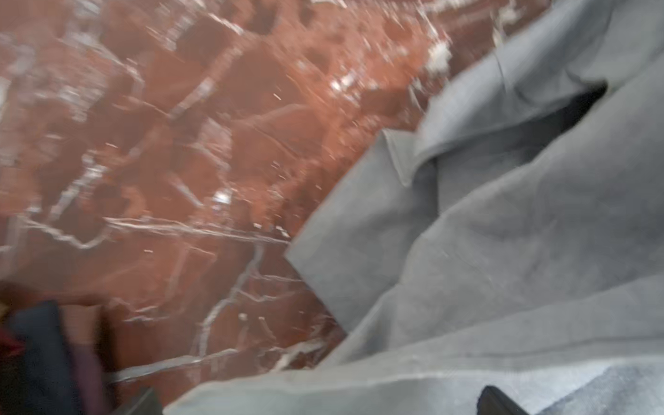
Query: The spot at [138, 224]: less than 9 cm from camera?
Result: nope
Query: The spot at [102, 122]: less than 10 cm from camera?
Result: nope
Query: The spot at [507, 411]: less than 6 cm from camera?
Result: nope
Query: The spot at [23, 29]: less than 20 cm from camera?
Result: nope
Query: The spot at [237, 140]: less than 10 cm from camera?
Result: nope
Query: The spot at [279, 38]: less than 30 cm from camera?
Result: yep
